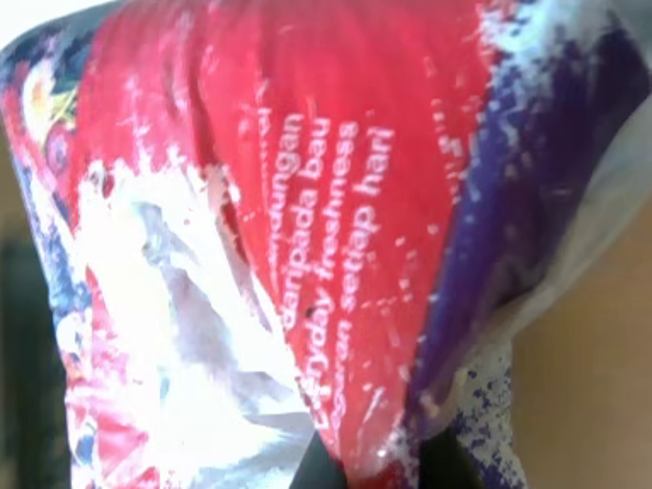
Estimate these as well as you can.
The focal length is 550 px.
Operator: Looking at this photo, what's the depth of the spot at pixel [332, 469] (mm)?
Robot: 68 millimeters
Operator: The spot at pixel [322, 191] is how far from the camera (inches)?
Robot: 3.0 inches
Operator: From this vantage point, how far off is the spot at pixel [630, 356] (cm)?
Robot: 23.5 centimeters
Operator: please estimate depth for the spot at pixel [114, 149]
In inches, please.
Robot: 3.9 inches
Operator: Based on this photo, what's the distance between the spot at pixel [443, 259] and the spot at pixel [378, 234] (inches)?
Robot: 0.4 inches
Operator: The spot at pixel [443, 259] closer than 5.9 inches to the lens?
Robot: yes
